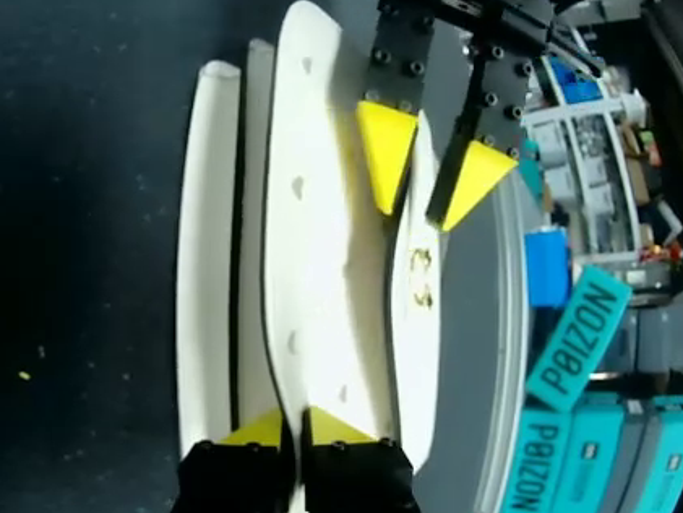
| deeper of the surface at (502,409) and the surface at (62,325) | the surface at (502,409) |
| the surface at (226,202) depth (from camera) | 13 centimeters |
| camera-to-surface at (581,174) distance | 211 centimeters |
